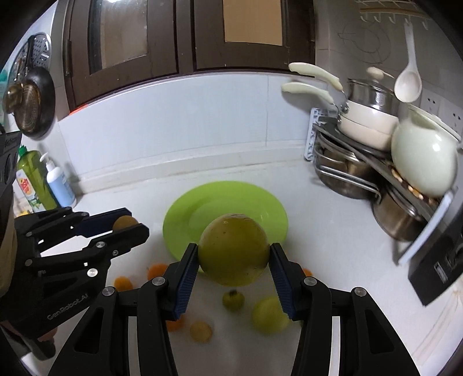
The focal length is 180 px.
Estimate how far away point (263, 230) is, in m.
0.111
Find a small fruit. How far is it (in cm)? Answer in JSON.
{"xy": [232, 299], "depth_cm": 19.8}
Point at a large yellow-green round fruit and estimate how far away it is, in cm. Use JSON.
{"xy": [233, 250], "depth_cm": 9.8}
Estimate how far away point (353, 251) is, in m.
0.263
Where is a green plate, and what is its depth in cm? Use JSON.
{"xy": [190, 214], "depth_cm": 34.2}
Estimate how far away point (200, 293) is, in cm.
22.7
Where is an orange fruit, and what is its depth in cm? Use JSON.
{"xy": [156, 269], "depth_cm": 21.6}
